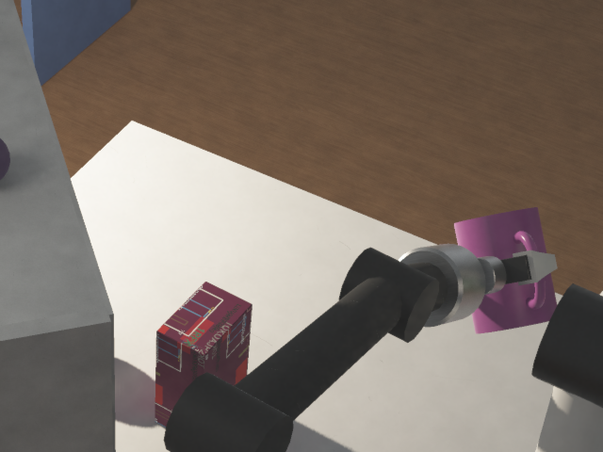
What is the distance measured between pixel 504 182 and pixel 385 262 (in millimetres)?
2387

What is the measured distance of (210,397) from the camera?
0.92 meters

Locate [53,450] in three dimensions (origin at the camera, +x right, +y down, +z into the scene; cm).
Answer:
(-17.6, 16.0, 102.6)

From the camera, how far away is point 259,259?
6.308ft

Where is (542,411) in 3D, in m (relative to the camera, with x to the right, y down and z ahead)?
(0.294, 0.227, 1.762)

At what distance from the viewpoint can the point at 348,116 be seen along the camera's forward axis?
366.8 cm

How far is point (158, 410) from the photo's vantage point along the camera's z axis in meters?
1.68

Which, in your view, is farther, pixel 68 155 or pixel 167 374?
pixel 68 155

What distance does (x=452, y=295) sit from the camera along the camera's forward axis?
123.8 centimetres

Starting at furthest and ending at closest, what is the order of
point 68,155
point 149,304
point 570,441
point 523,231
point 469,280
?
point 68,155
point 149,304
point 523,231
point 469,280
point 570,441

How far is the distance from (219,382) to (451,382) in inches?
34.97

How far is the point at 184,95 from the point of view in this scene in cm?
367.8

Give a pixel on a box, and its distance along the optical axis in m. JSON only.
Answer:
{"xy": [201, 345], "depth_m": 1.587}

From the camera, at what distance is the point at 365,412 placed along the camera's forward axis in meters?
1.74

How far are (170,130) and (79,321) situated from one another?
8.654 ft

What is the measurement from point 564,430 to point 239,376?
2.281ft

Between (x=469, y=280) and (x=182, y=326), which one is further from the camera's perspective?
(x=182, y=326)

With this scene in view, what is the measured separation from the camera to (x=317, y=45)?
3.89 m
